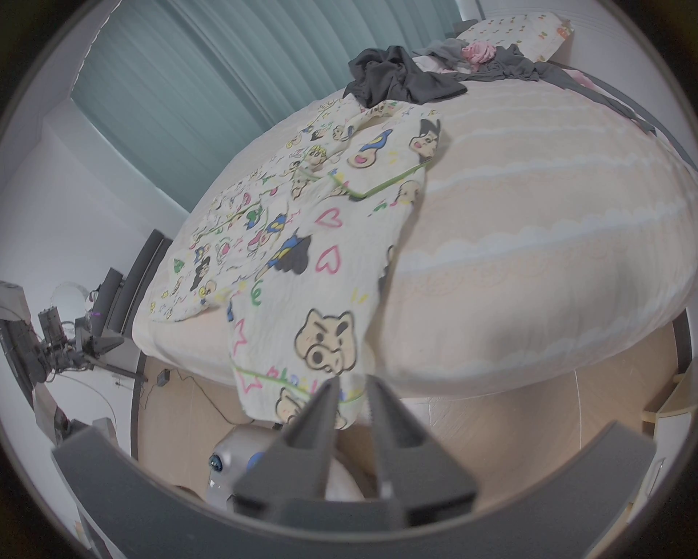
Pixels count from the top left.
Distance of pixel column 292, row 277 relative to pixel column 425, row 257, in cm? Answer in JSON.
Answer: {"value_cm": 9.7}
Check whether the distance from the camera to pixel column 425, row 257 exceeds 20 centimetres. Answer in JSON.
Answer: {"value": false}
Which is nearer to the camera, would you say: pixel column 341, row 166 or pixel column 205, row 301? Answer in JSON.
Answer: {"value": "pixel column 341, row 166"}
Less than 10 centimetres between the lens and pixel column 245, row 242? Answer in JSON.
Answer: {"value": false}
